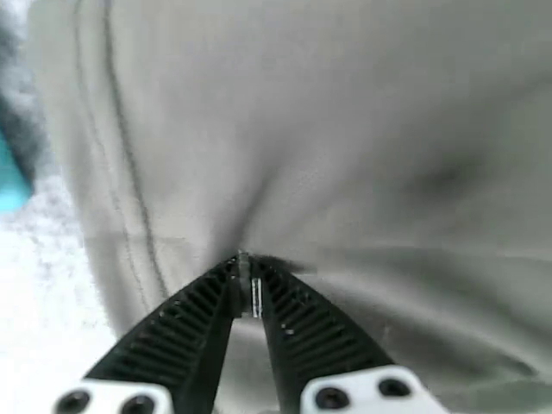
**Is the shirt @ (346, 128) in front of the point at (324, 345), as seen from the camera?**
No.

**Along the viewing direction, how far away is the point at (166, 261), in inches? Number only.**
6.1

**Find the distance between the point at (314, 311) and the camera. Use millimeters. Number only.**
121

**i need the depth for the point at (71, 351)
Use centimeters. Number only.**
15.7

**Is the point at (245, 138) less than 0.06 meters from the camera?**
No.

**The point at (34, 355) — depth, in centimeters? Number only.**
15.8

